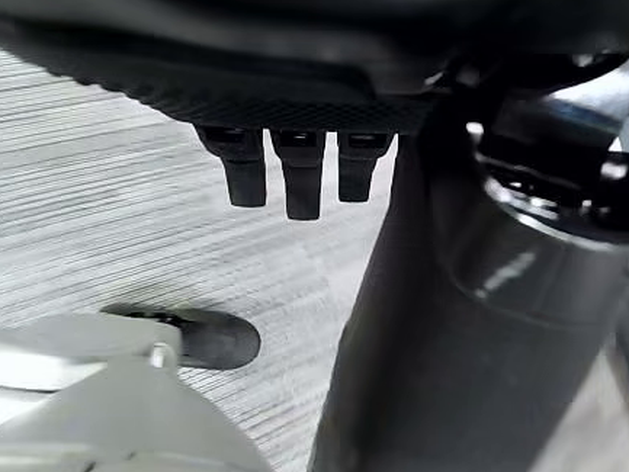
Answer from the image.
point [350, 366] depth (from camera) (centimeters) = 8.8
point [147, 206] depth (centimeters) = 62.5
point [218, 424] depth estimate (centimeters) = 20.2
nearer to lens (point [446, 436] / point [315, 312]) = point [446, 436]
